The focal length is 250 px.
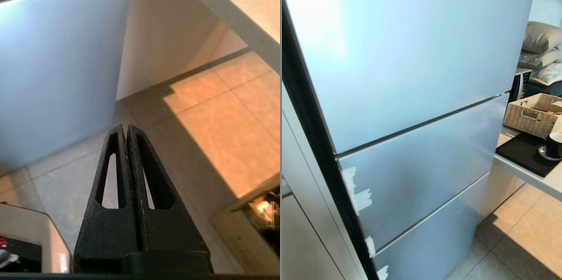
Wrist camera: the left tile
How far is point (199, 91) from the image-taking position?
1.446m

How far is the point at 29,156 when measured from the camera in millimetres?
1060

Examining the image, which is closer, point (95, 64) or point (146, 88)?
point (95, 64)

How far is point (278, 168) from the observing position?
4.268 feet

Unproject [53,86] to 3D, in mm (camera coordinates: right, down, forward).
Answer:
(-278, -174, 781)

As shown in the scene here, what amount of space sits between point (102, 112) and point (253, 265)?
828 mm

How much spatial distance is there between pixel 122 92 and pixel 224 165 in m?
0.602

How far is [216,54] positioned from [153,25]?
1.949 ft

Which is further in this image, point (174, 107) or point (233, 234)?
point (174, 107)

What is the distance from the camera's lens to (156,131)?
1302mm

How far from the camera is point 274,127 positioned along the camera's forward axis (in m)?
1.403

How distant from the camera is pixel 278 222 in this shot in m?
1.132

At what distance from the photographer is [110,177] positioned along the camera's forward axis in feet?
3.723

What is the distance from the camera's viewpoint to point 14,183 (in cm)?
109.3

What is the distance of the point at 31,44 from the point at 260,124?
120.7cm

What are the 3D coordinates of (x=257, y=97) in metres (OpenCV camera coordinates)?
(0.637, -0.238, 1.480)

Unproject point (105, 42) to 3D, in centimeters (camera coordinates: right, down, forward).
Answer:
(-10.5, -29.8, 75.6)

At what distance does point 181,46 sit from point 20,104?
0.734m

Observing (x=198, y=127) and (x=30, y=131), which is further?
(x=198, y=127)

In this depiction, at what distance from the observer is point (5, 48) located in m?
0.574

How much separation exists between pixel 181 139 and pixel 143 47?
518 mm
